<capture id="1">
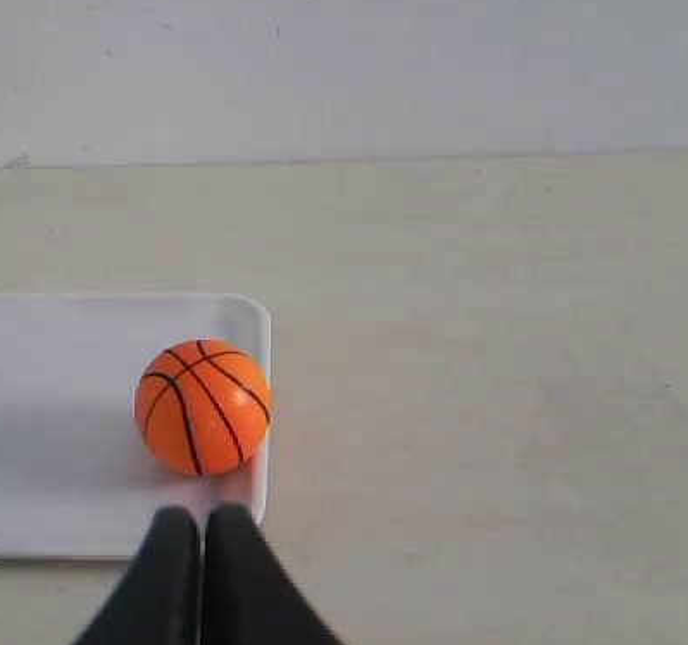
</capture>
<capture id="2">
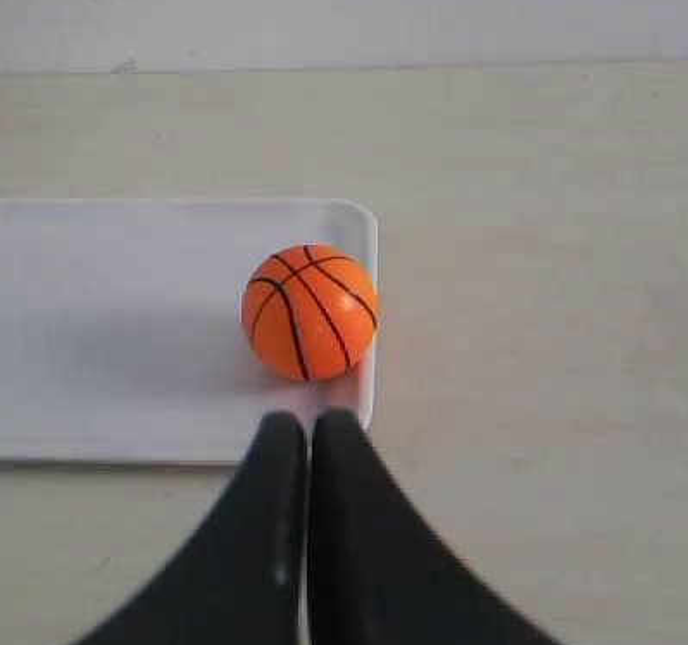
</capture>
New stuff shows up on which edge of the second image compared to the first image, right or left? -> Left
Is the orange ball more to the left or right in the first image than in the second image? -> Left
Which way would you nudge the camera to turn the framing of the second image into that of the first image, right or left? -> Right
